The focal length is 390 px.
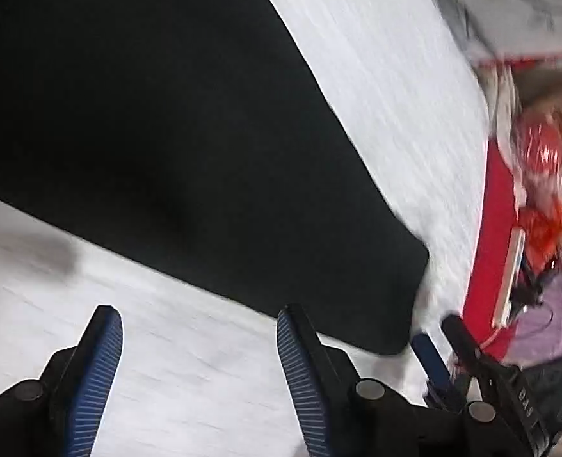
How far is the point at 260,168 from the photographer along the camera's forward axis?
0.561 ft

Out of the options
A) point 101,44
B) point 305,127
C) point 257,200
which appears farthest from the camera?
point 305,127

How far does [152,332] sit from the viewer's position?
0.142 m

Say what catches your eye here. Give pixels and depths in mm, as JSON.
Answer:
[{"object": "white quilted bedcover", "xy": [185, 369], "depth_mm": 159}]

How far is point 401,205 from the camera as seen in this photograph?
0.298m

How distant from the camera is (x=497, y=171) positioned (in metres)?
0.710

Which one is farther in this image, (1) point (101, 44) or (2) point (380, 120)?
(2) point (380, 120)

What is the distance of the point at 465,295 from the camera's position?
48.5cm

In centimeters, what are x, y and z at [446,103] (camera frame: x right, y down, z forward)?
(19.0, -13.4, 39.8)

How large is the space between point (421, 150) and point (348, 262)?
15.3 cm

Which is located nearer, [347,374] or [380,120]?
[347,374]

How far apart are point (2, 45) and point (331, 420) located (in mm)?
127

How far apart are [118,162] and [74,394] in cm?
7.7

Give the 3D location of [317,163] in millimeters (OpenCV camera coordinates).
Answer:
(20, -34, 207)

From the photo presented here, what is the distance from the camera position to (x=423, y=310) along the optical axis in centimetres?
35.8

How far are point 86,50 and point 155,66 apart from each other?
0.027m

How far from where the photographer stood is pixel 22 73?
0.293ft

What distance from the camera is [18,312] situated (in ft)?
0.335
